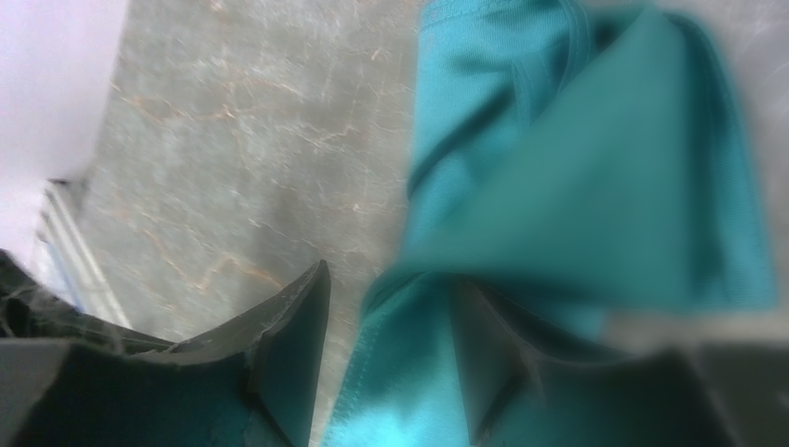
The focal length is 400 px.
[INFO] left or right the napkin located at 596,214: right
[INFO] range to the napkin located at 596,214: 10.4 cm
